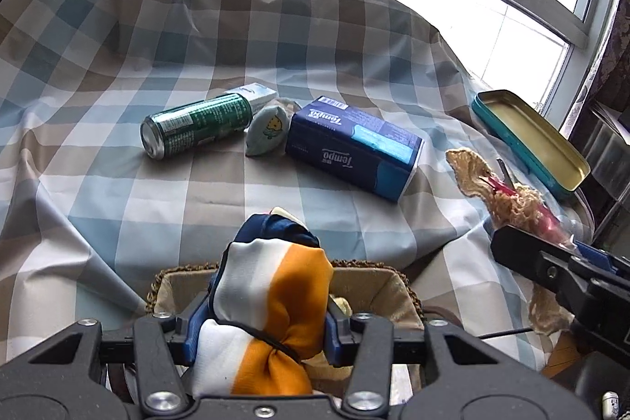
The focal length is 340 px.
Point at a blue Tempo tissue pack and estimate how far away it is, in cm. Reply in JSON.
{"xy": [359, 146], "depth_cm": 37.5}
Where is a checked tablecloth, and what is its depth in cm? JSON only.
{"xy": [79, 196], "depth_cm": 33.1}
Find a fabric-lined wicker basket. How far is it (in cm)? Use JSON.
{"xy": [391, 288], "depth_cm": 30.4}
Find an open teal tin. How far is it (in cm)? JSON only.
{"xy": [534, 137], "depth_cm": 59.1}
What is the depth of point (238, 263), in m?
0.12
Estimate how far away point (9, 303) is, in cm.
21.5
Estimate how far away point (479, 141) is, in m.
0.56
